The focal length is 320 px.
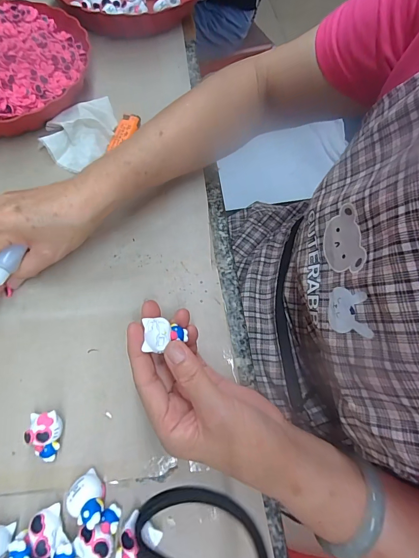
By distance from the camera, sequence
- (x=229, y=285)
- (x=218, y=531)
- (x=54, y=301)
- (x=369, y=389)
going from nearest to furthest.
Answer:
(x=369, y=389)
(x=218, y=531)
(x=54, y=301)
(x=229, y=285)

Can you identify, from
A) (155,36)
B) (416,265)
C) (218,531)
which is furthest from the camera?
(155,36)

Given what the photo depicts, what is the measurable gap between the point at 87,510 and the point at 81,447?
4.3 cm

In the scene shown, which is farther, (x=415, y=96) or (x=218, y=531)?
(x=218, y=531)

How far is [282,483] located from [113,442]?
5.08 inches

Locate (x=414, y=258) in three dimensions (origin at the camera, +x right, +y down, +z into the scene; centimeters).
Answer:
(11.6, -1.3, 19.5)

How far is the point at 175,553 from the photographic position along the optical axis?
242 mm

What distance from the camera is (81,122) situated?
1.152 ft

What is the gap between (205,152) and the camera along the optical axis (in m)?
0.32

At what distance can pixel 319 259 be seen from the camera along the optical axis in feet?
0.89

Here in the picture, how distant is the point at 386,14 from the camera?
8.48 inches

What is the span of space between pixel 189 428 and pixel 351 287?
0.483 feet

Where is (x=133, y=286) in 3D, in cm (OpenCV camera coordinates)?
(-7.6, 0.5, 31.5)

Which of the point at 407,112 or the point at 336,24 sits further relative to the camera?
the point at 336,24

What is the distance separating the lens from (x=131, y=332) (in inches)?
9.65

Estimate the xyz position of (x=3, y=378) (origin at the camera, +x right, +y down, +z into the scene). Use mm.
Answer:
(-177, 84, 274)

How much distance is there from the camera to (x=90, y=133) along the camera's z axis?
0.36 meters

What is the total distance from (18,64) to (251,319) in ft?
1.34

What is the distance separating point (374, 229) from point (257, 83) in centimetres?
18.9

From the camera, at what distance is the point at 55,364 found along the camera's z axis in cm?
28.4

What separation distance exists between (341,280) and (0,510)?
300mm

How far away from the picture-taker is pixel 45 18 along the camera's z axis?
1.264 ft

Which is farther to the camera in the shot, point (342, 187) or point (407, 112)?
point (342, 187)
